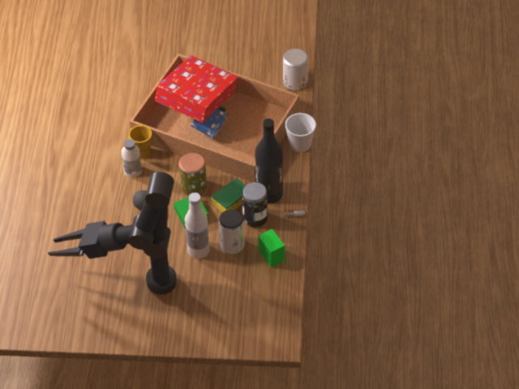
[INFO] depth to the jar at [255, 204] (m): 4.08
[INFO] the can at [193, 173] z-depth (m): 4.16
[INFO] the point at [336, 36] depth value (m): 5.75
